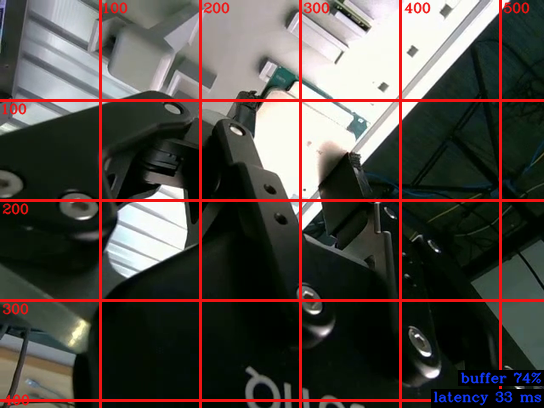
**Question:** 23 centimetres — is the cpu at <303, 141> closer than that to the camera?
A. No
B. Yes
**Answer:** B

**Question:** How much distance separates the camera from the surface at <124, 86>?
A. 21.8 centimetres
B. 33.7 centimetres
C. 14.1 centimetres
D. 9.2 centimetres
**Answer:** B

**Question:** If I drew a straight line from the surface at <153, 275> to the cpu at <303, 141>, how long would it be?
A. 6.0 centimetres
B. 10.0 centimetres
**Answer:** B

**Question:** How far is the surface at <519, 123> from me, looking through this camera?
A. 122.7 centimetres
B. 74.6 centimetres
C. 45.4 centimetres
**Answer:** A

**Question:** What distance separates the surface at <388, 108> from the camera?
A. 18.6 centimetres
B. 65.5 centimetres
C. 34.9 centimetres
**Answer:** C

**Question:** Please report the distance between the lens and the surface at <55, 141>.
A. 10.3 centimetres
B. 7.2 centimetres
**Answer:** B

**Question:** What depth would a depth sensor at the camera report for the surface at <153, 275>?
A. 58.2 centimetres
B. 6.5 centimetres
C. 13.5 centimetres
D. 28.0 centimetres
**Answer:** B

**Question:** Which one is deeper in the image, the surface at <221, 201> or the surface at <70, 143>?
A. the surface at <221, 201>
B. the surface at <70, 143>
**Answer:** A

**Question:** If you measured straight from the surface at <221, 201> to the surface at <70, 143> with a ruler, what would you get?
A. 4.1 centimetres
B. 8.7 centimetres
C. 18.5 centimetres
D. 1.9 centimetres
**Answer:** A

